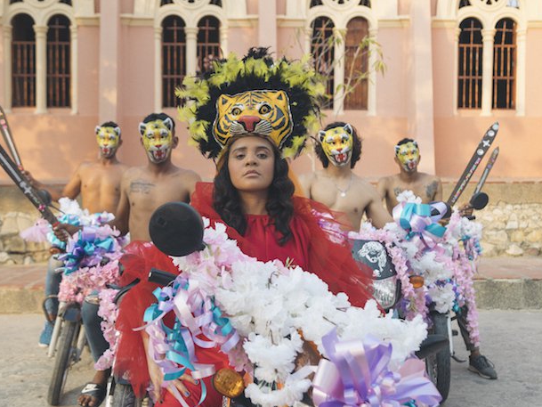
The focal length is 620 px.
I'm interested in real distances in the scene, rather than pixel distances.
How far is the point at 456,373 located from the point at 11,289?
515cm

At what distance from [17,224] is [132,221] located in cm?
502

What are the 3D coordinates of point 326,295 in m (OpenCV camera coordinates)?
(0.18, 0.30, 2.07)

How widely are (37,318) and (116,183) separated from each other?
2.30 metres

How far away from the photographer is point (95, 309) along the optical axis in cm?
422

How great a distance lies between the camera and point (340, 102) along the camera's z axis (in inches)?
523

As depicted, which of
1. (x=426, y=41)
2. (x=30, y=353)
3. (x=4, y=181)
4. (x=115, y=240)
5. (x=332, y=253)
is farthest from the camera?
(x=426, y=41)

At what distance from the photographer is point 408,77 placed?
43.6ft

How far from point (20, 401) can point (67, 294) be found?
922 mm

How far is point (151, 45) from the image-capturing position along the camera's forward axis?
13129mm

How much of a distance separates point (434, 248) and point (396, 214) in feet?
1.35

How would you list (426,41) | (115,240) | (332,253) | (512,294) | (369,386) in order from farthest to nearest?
(426,41) → (512,294) → (115,240) → (332,253) → (369,386)

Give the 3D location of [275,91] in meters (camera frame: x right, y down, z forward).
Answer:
(0.02, -0.52, 2.88)

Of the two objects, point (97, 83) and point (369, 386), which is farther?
point (97, 83)

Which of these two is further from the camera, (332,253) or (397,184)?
(397,184)

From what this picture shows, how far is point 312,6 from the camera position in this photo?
13.6 meters

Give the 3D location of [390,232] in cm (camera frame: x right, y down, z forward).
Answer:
(85, 21, 446)

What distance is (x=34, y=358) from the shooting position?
5678 millimetres

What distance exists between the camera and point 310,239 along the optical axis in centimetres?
274

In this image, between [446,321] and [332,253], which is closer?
[332,253]

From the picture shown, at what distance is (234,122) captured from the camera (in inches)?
107

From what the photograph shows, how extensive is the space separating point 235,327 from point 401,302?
266 cm

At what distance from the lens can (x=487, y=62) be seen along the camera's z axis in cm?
1363
